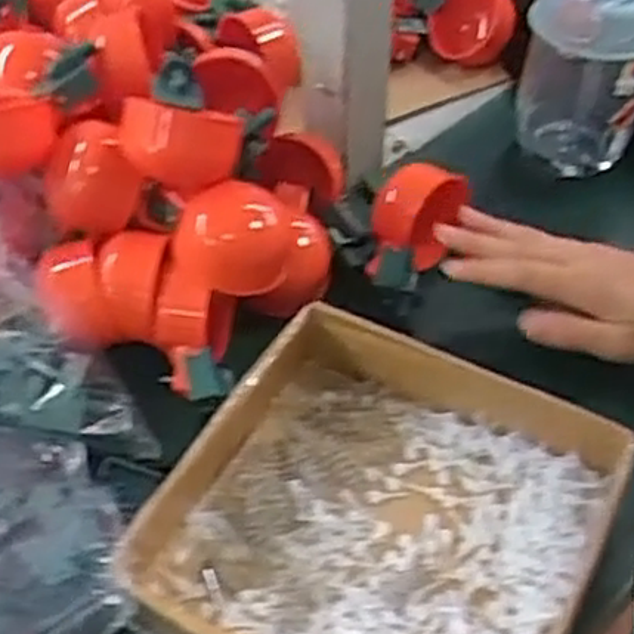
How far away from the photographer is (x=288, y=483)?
49.8 centimetres

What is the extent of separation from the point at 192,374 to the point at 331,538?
0.388 feet

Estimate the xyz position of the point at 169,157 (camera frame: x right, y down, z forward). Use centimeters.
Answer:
(-7.5, -8.1, 52.6)

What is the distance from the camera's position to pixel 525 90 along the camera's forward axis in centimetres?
71.7

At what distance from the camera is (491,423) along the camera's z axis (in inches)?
20.73

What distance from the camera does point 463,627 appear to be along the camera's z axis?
17.96 inches

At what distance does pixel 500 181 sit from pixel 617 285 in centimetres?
17.9

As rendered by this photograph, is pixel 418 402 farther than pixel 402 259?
No

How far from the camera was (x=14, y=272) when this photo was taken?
53.5 centimetres

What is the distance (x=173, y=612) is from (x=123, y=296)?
0.194 metres

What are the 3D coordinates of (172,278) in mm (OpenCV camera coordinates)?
(-78, -20, 550)

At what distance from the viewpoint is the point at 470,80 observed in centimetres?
77.8

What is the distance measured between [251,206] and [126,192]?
0.073 meters

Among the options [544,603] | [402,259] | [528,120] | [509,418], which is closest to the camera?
[544,603]

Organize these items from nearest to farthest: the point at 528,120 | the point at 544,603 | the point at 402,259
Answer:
the point at 544,603, the point at 402,259, the point at 528,120

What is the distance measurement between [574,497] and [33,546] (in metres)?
0.257

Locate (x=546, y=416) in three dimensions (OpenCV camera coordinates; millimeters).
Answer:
(115, 50, 505)

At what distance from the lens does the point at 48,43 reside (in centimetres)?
60.8

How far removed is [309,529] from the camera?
489 millimetres

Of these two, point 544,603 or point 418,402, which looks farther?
point 418,402

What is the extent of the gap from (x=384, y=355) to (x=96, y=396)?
15.2cm

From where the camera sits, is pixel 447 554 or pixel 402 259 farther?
pixel 402 259

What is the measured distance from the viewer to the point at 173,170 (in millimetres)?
534
